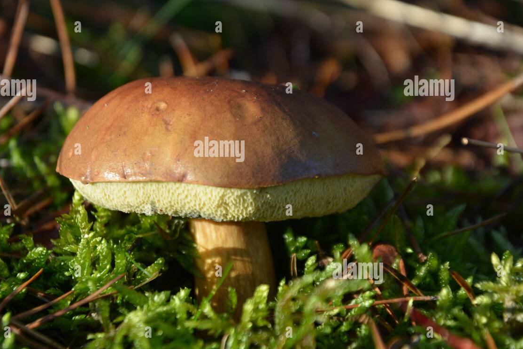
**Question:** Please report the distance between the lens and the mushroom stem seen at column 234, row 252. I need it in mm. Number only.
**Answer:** 188

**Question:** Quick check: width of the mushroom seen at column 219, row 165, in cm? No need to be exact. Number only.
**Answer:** 8

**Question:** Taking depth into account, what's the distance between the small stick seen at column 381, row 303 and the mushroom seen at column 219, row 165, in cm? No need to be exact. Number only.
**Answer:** 6

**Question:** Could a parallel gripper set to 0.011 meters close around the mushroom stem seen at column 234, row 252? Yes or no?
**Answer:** No.

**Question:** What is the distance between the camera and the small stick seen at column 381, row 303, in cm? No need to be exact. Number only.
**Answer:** 18

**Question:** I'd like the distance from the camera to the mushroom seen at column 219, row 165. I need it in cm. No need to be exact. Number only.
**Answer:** 16

